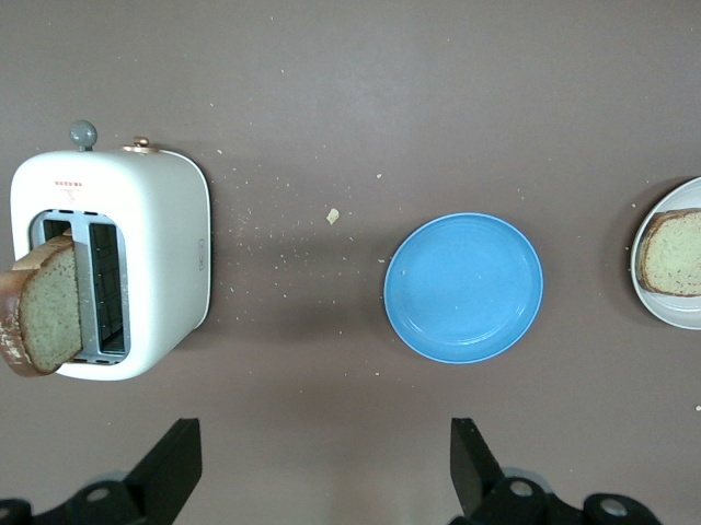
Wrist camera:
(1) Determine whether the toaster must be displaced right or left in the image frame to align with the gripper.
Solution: right
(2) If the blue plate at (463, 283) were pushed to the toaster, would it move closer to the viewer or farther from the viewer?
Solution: closer
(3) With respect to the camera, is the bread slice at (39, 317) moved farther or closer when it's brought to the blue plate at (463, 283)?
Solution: farther
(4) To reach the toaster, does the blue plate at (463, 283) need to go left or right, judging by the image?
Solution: left
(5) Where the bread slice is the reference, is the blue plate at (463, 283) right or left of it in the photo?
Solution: right
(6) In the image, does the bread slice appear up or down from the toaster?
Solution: down
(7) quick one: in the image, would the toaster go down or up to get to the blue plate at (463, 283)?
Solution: down
